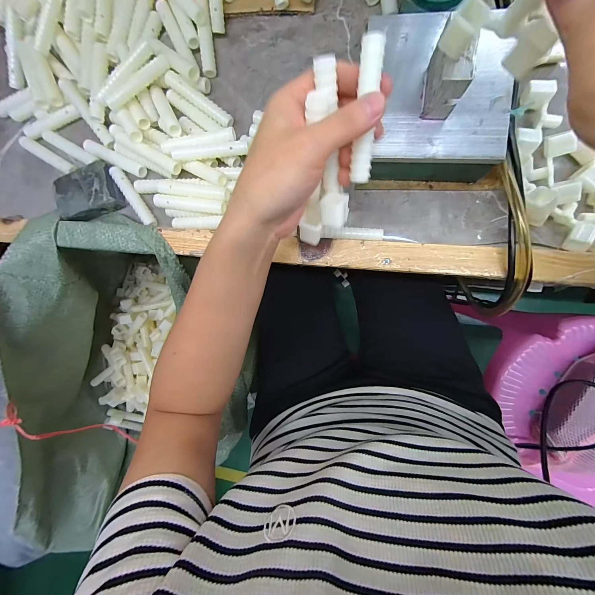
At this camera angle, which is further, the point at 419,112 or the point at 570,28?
the point at 419,112

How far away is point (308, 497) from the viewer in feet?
0.69

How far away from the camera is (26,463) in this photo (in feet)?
1.28

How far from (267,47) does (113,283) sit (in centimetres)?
59.4

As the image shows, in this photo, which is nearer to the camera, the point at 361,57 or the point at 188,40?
the point at 361,57

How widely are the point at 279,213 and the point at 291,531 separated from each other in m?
0.22

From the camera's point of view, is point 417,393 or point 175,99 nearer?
point 175,99

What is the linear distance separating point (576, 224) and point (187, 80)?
1.332 ft

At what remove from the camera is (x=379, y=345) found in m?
0.45

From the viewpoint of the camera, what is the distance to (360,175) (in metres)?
0.20

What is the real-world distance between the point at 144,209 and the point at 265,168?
21.5 cm

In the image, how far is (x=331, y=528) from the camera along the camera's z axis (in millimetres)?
195

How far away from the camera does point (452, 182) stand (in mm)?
276

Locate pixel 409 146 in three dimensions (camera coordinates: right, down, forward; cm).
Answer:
(9.7, -13.1, 23.7)

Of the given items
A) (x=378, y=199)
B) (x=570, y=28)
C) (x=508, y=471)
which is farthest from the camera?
(x=378, y=199)

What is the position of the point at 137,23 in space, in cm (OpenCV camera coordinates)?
(-17.9, -30.5, 30.5)

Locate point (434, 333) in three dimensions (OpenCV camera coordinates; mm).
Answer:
(209, 55, 419)

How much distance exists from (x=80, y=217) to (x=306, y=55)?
1.027ft

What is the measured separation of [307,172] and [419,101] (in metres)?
0.15

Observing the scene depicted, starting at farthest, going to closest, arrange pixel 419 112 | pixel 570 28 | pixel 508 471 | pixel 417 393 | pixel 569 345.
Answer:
1. pixel 569 345
2. pixel 417 393
3. pixel 419 112
4. pixel 508 471
5. pixel 570 28

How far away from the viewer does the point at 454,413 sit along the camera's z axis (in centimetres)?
34.4

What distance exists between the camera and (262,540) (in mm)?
189

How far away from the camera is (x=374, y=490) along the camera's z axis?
218 millimetres
